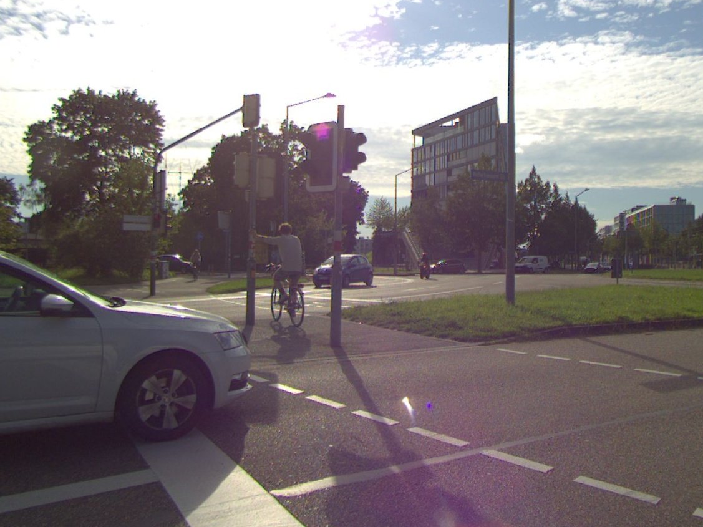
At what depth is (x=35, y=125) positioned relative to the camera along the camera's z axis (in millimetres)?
68602

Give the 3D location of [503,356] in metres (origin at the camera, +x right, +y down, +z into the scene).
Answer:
(2.04, 1.19, 8.15)

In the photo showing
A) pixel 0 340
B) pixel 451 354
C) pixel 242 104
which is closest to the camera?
pixel 0 340

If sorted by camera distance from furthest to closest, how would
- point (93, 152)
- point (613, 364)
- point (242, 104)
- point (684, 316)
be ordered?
1. point (93, 152)
2. point (242, 104)
3. point (684, 316)
4. point (613, 364)

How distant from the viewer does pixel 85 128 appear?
67.3 metres

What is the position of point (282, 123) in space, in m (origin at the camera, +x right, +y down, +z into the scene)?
(-7.63, -14.87, 67.96)

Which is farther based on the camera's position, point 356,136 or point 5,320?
point 356,136

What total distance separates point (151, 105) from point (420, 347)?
70.1 m

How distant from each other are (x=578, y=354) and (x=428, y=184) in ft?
192

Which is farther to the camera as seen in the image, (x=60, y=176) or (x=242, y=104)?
(x=60, y=176)

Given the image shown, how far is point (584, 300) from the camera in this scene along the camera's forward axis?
44.3ft

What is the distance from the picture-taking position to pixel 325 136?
29.2 feet

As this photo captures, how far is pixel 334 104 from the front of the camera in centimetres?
916

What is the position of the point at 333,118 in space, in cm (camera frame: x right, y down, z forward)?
(-27, -211, 923)

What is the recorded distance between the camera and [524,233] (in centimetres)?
7616

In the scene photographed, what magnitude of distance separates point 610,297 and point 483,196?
59.0 metres

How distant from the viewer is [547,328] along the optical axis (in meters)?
10.3

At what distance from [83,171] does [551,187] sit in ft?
177

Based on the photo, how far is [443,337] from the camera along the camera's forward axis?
9659 millimetres

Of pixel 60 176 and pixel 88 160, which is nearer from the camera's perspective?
pixel 88 160

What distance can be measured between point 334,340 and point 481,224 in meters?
60.7

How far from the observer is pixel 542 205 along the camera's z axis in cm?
7427

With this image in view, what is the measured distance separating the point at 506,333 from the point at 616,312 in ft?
9.53
